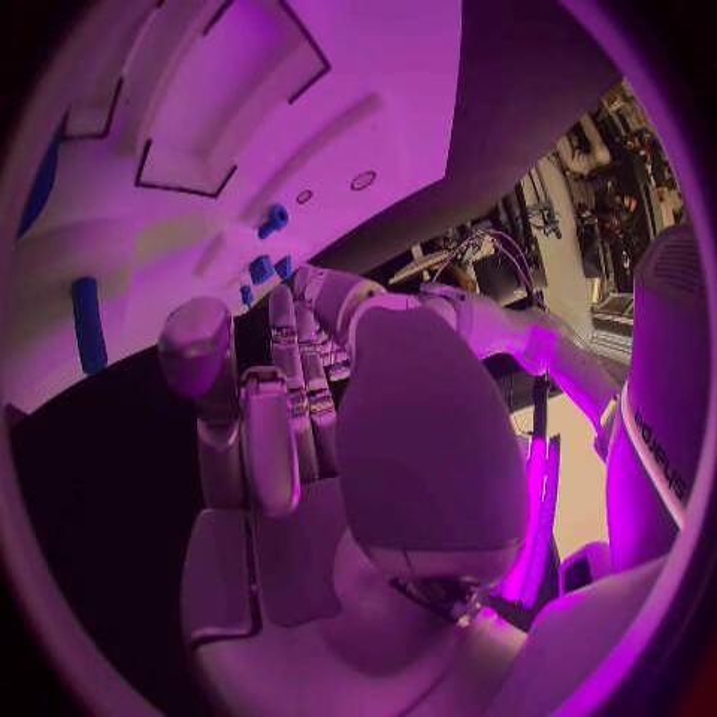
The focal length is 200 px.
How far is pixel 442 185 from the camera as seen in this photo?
224 millimetres

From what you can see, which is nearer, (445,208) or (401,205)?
(401,205)

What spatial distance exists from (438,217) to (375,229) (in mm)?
184

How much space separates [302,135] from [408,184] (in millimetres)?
145

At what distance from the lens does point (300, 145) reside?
8.6cm

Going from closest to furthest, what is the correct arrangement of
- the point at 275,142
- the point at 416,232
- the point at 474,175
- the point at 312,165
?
the point at 275,142, the point at 312,165, the point at 474,175, the point at 416,232

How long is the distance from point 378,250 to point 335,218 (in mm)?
274

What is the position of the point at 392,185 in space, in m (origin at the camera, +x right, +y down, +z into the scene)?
(0.038, -0.139, 0.173)

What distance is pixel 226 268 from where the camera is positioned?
0.163m

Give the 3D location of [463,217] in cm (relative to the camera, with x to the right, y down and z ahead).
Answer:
(29.7, -30.7, 45.1)

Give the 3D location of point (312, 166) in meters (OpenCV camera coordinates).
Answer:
(-0.026, -0.095, 0.102)

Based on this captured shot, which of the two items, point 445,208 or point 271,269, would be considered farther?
point 445,208

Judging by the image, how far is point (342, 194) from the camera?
0.150 metres

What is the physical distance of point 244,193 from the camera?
97 mm

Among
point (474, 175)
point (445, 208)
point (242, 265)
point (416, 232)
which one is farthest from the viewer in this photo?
point (416, 232)

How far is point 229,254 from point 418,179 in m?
0.202

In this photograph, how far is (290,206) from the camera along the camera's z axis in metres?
0.131

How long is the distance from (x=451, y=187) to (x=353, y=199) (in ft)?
0.597

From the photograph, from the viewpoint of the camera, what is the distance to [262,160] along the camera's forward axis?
8.2cm

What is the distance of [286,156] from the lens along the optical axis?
0.088 meters

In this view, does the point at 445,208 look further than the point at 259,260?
Yes

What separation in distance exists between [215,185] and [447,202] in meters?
0.366

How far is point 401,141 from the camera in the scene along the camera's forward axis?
0.112 meters
